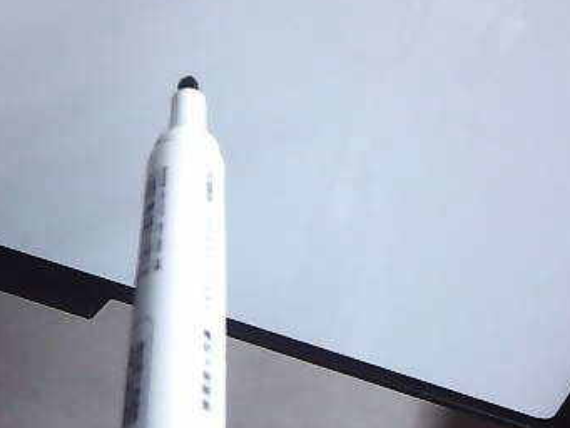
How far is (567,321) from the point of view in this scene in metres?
0.456

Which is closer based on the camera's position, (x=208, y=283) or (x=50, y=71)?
(x=208, y=283)

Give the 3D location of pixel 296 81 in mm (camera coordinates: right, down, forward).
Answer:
(6, -71, 411)

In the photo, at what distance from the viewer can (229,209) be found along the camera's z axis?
1.542ft

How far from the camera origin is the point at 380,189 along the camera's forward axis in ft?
1.431

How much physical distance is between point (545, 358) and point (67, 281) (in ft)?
1.065

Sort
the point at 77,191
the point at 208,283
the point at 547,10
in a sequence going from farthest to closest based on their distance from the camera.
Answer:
the point at 77,191 → the point at 547,10 → the point at 208,283

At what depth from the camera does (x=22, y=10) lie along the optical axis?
42.9cm

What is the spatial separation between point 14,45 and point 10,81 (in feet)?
0.078

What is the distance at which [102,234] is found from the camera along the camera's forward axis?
0.508m

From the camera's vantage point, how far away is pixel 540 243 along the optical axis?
431 millimetres

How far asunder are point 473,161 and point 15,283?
0.325 metres

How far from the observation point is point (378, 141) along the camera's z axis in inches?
16.52

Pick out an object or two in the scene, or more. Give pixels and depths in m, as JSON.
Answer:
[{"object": "marker pen", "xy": [174, 360], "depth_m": 0.106}, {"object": "whiteboard", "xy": [366, 57], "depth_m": 0.395}]

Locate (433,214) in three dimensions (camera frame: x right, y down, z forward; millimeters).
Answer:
(84, 1, 437)

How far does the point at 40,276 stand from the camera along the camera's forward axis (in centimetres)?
53.8

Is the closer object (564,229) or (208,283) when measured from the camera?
(208,283)

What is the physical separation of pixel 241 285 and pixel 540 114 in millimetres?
214
